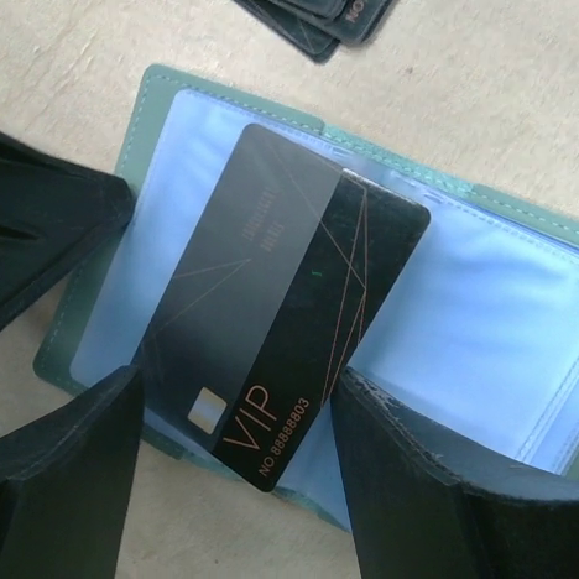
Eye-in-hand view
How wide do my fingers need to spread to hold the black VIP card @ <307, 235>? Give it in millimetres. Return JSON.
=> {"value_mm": 55}
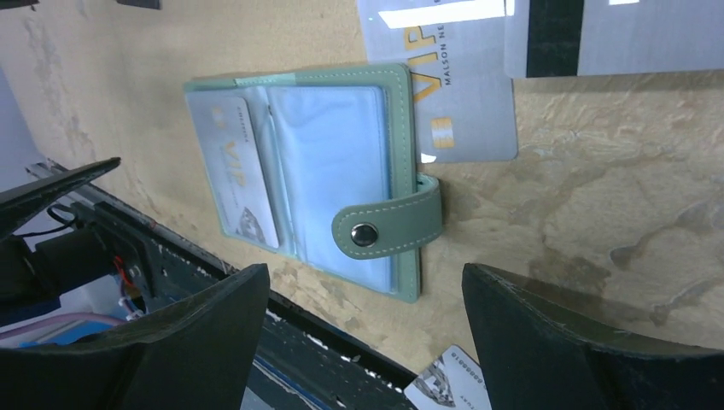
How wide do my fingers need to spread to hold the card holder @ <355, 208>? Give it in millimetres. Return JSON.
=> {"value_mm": 99}
